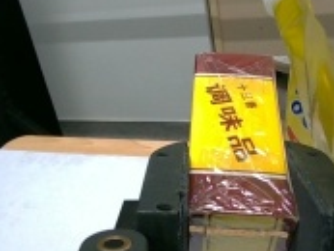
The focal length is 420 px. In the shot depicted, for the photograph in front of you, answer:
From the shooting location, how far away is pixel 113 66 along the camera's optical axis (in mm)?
1579

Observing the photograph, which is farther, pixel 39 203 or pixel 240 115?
pixel 39 203

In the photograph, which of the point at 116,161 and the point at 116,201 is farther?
the point at 116,161

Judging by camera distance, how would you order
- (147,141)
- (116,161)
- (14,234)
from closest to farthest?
(14,234) < (116,161) < (147,141)

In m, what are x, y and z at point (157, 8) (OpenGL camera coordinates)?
(-0.028, 0.384, -1.416)

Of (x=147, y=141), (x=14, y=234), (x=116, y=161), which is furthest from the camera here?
(x=147, y=141)

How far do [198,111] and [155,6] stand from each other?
135.6 centimetres

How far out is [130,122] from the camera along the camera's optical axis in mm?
1689

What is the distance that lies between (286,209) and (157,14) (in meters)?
1.397

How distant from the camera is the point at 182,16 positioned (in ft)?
4.607

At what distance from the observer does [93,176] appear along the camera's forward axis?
0.447 meters

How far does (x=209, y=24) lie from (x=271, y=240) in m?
1.366

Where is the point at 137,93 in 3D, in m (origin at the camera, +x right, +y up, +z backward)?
(-0.105, 0.118, -1.608)

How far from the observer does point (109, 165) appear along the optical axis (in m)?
0.461

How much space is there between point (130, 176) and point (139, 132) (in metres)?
1.251

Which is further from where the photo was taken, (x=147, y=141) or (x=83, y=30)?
(x=83, y=30)

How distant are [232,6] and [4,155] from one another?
3.366ft

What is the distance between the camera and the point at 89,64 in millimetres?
1603

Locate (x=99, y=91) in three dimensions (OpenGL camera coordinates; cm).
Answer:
(-25.6, 12.8, -165.6)

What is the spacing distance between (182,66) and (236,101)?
4.563 ft

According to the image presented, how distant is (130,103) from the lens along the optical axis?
1.642 m

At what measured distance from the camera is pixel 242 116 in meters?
0.113

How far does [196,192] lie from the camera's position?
89 millimetres
